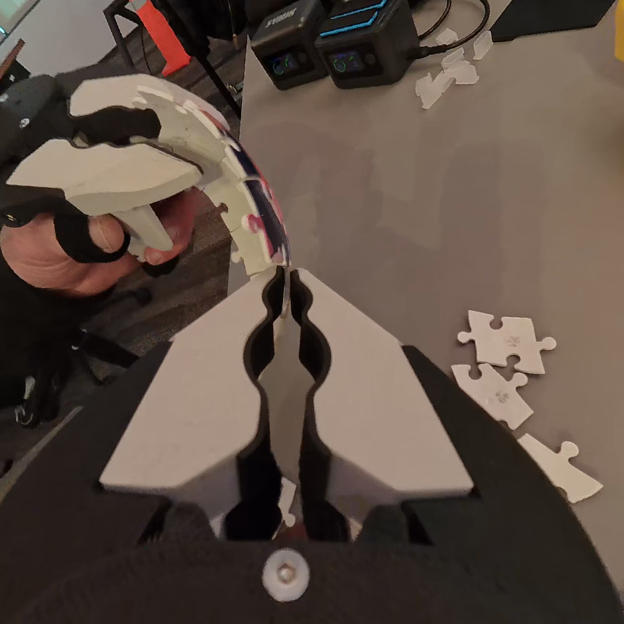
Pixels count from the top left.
### Which has the larger distance to the camera, the surface at 235,121 or the surface at 100,129?
the surface at 235,121

### closest to cam between the surface at 423,30 and the surface at 264,194?
the surface at 264,194

### What's farther from the viewpoint: the surface at 591,327 or the surface at 357,366?
the surface at 591,327

